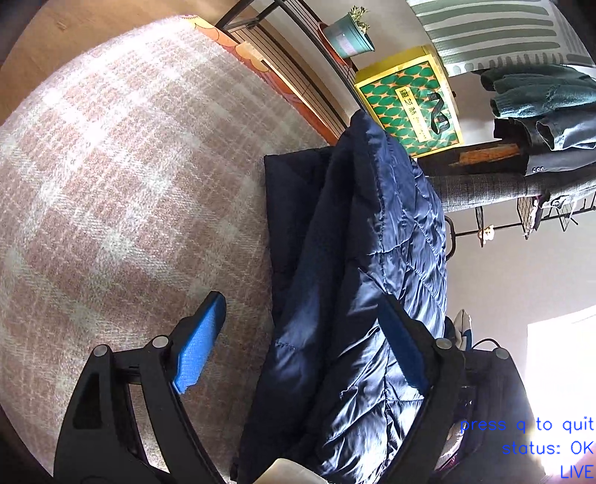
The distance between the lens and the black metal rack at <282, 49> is 68.0 centimeters.
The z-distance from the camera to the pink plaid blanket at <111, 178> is 8.9 centimeters.
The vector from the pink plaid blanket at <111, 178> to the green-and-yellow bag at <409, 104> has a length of 69.8 centimeters.
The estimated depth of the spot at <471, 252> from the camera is 120.8 centimeters.
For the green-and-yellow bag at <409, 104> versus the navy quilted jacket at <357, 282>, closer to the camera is the navy quilted jacket.
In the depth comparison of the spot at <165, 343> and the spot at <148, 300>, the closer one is the spot at <165, 343>.
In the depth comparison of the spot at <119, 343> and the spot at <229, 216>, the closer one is the spot at <119, 343>.
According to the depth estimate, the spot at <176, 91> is 12.1 centimeters from the camera.
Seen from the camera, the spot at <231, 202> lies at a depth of 14.3 centimeters.
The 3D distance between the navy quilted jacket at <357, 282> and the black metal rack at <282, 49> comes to 95.4 centimeters.
